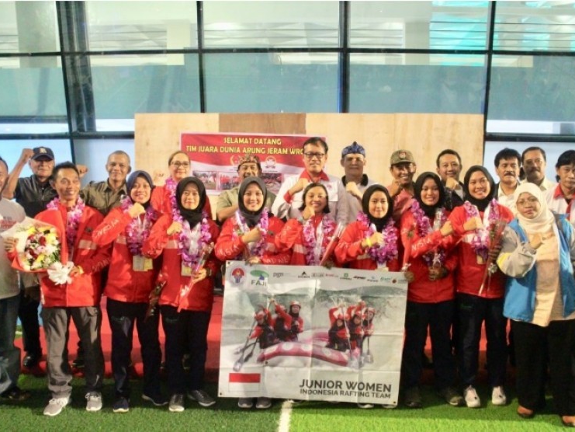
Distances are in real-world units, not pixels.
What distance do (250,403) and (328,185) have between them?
1917mm

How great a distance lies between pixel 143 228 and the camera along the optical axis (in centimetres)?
371

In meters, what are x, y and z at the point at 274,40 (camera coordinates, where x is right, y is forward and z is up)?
(-0.18, 6.94, 2.45)

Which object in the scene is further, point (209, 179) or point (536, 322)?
point (209, 179)

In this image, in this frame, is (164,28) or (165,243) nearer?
(165,243)

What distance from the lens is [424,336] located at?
3.73 m

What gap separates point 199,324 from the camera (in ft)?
12.1

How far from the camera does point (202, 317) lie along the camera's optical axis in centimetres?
371

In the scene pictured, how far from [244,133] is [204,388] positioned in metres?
3.04

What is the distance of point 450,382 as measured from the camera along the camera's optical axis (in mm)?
3800

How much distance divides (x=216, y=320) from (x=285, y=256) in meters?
2.20

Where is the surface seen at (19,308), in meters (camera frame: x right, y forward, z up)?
(-2.27, 4.26, -0.79)

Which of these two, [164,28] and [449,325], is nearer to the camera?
[449,325]

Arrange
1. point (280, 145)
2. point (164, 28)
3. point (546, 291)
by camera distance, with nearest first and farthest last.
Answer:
1. point (546, 291)
2. point (280, 145)
3. point (164, 28)

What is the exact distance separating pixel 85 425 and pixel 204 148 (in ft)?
11.0

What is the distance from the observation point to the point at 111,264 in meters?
3.73

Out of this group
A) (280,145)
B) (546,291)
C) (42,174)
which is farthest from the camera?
(280,145)

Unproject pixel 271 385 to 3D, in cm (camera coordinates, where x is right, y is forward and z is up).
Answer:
(-11, 367, -126)

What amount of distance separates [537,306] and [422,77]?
433 centimetres

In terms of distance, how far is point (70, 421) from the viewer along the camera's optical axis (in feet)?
11.8

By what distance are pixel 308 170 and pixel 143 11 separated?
4229mm

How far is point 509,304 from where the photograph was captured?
11.5ft

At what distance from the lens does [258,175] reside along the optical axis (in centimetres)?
461
